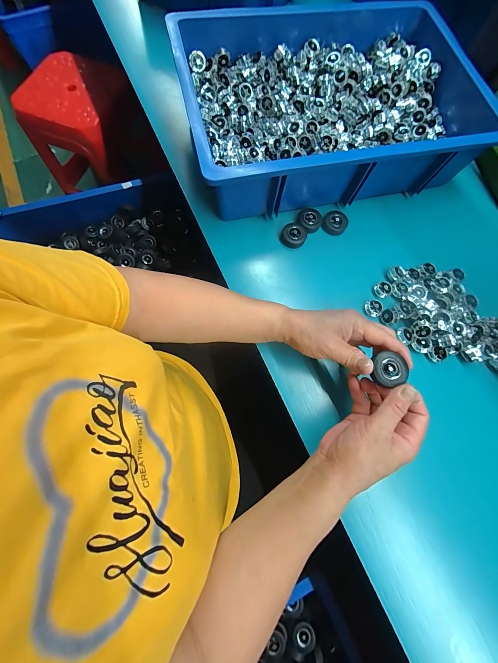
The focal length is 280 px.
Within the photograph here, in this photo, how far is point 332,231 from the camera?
16.45 inches

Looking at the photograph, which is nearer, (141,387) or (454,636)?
(141,387)

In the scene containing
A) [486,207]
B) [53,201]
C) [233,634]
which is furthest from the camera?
[53,201]

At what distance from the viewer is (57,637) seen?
148mm

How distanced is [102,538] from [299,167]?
0.380 meters

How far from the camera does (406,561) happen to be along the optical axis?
0.335m

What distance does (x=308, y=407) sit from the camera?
0.359 m

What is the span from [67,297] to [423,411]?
355 mm

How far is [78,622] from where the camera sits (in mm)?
156

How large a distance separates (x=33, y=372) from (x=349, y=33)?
28.41 inches

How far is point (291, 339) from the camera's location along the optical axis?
0.321 metres

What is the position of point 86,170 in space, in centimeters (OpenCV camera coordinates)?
(-68.6, -69.8, 113.4)

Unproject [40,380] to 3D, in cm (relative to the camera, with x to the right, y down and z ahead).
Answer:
(-12.7, 2.7, 17.8)

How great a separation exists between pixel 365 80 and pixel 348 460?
0.601m

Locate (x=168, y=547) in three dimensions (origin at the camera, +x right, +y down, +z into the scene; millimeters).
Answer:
(-55, 148, 210)

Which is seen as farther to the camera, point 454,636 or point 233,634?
point 454,636

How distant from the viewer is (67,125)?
78.6cm

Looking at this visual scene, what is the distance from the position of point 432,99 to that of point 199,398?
0.650 m

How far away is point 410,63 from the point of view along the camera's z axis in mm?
432

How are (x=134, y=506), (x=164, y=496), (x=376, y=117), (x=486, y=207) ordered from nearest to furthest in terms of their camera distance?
(x=134, y=506)
(x=164, y=496)
(x=376, y=117)
(x=486, y=207)

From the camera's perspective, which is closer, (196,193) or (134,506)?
(134,506)

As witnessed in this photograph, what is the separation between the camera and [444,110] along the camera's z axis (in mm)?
439

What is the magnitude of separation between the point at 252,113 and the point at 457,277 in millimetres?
424
